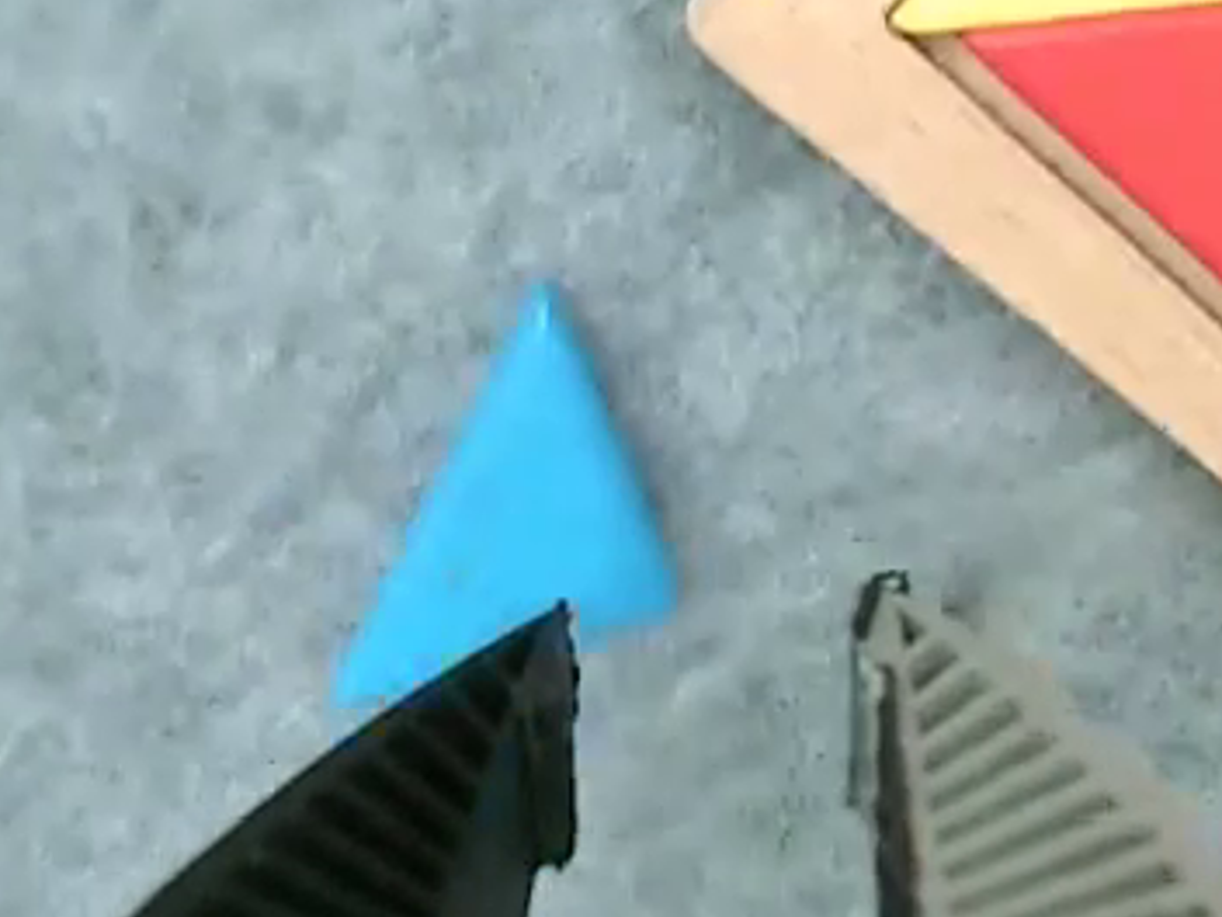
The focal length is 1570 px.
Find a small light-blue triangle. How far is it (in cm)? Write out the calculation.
Pixel: (522, 519)
Edge pixels: (430, 488), (667, 610)
Apparent size = √((667 - 430)² + (610 - 488)²) = 267 px
Real size ≈ 2.7 cm
Depth = focal length · real size / apparent size = 1570 · 2.7 / 267 = 15.9 cm
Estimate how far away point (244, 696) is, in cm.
15.6
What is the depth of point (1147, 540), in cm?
15.7
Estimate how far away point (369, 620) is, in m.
0.152
